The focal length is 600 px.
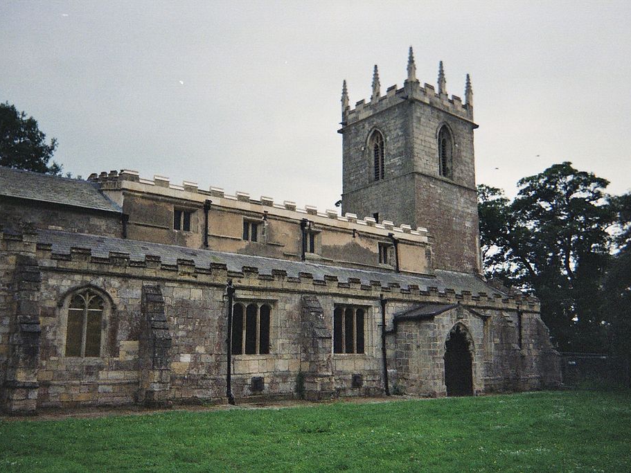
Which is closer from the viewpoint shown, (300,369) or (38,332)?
(38,332)

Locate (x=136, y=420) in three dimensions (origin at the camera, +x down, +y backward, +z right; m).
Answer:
(4.77, -15.43, -4.65)

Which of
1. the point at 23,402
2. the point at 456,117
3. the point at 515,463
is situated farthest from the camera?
the point at 456,117

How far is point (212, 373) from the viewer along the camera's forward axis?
2091 centimetres

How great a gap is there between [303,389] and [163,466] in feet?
39.2

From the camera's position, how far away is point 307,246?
29935mm

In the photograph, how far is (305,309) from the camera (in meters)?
23.7

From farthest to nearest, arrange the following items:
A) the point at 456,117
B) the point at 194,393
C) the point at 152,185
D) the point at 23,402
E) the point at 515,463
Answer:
1. the point at 456,117
2. the point at 152,185
3. the point at 194,393
4. the point at 23,402
5. the point at 515,463

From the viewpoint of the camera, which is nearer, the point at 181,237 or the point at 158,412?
the point at 158,412

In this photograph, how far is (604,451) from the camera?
13.2 metres

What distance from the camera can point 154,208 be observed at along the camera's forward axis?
25.1m

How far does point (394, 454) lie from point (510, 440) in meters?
3.48

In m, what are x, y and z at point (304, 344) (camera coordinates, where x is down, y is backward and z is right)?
(4.20, -23.25, -0.43)

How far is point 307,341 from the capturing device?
2309 cm

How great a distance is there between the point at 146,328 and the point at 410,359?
1197 cm

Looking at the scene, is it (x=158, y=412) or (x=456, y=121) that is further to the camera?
(x=456, y=121)

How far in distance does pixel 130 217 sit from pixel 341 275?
10013 millimetres

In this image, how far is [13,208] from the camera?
21.5 metres

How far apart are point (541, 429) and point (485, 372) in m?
12.7

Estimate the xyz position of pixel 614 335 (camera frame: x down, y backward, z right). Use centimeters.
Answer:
(493, -2995, 1487)

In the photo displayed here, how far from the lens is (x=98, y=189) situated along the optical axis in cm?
2508

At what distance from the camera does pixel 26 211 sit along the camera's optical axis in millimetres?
21701

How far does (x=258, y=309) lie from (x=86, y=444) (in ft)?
35.4
